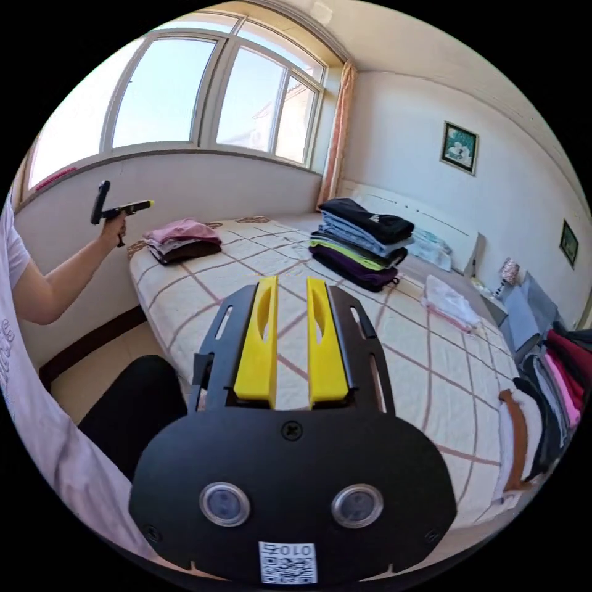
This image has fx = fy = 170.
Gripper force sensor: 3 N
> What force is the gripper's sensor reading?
The gripper's force sensor reads 3 N.
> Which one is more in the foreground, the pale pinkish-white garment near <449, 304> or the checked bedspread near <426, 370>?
The checked bedspread
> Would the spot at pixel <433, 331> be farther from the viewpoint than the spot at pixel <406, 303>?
No
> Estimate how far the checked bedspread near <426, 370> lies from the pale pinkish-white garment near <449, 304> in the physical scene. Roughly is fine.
Approx. 16in
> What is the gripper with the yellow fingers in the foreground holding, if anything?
The gripper is not holding anything.
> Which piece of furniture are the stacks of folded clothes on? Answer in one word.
Bed
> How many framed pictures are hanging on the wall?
Two pictures
